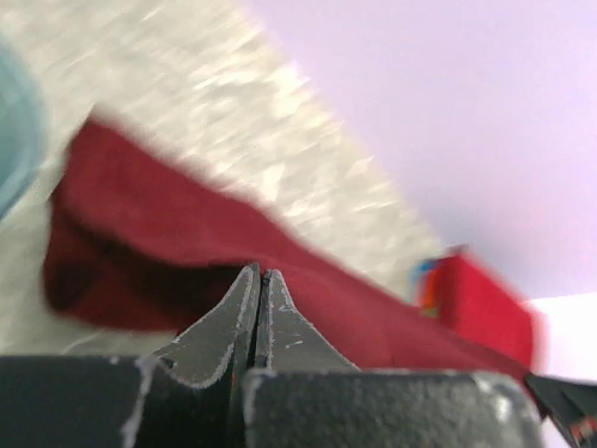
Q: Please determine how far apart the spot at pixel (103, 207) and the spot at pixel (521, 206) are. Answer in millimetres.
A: 681mm.
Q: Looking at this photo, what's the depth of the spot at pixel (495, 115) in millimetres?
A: 680mm.
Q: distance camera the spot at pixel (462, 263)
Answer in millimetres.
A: 787mm.
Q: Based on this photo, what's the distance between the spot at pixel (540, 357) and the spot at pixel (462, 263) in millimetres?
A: 321mm.
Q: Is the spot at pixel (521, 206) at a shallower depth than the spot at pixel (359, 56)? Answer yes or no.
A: No.
